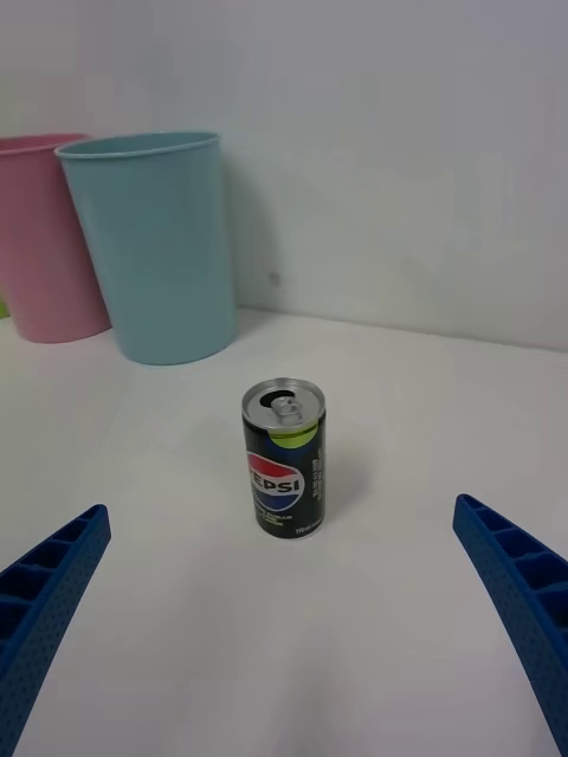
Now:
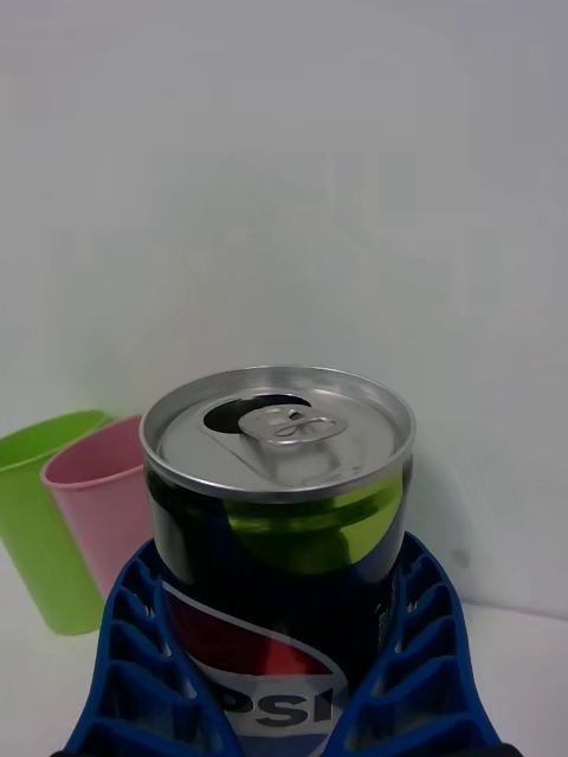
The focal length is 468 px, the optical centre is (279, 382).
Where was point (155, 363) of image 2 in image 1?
[48, 95]
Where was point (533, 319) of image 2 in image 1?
[337, 78]
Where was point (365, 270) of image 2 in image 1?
[226, 18]
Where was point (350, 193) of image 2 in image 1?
out of view
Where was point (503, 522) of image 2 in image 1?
[307, 247]
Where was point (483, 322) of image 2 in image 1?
[306, 77]
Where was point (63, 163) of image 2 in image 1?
out of view
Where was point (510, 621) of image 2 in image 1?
[303, 321]
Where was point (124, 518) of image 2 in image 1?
[19, 200]
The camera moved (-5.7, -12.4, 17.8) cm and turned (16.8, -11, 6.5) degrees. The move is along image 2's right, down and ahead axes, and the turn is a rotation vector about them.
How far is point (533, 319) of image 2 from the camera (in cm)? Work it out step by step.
In image 1: (337, 78)
Lens distortion: small
Corrected for the turn = (337, 78) rotated by (-16.8, 11, -6.5) degrees = (393, 231)
Disparity in x = 393 - 533 = -140 px
Pixels from centre = 393 - 279 = 114 px
Depth = (focal length · move right - pixels from centre · move ahead) / disparity = (468 · (-5.7) - 114 · 17.8) / (-140) = (-2667.6 - 2029.2) / (-140) = -4696.8 / (-140) = 33.5 cm
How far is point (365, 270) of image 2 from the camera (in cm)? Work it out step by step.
In image 1: (226, 18)
Lens distortion: too large to triangulate
Depth ≈ 37.7 cm
